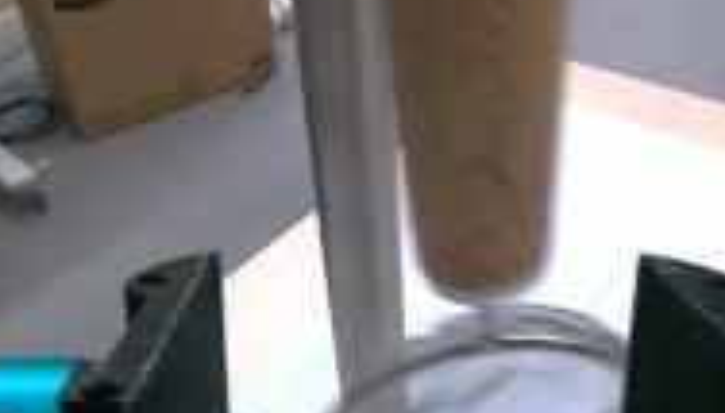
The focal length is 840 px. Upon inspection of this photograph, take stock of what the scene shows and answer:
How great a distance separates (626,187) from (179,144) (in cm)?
145.8

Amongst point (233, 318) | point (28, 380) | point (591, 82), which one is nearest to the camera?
point (28, 380)

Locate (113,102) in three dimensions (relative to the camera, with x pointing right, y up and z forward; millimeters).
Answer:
(-581, 240, 1971)

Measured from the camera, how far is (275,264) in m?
0.581

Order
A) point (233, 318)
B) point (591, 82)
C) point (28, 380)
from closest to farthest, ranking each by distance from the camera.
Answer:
1. point (28, 380)
2. point (233, 318)
3. point (591, 82)

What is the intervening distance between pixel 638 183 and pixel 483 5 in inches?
20.06

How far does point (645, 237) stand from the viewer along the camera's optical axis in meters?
0.567

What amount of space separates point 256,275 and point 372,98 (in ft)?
1.355

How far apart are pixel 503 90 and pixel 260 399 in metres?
0.350

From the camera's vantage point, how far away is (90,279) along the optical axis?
1.551 meters

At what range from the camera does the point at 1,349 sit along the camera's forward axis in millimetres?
1406

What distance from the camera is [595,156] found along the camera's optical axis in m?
0.648

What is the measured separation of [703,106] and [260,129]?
1351 millimetres

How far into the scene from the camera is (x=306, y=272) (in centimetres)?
55.5

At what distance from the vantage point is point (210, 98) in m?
2.111

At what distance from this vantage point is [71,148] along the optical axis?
1.937 m

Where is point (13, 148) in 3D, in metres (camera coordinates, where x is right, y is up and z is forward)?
(-0.812, 0.132, 1.948)

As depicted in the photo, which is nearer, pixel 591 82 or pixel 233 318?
pixel 233 318

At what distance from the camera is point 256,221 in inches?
66.31

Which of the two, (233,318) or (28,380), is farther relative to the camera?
(233,318)

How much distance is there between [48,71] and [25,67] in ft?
1.234

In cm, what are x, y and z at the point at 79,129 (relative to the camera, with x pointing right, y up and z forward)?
(-66.0, 17.7, 195.7)
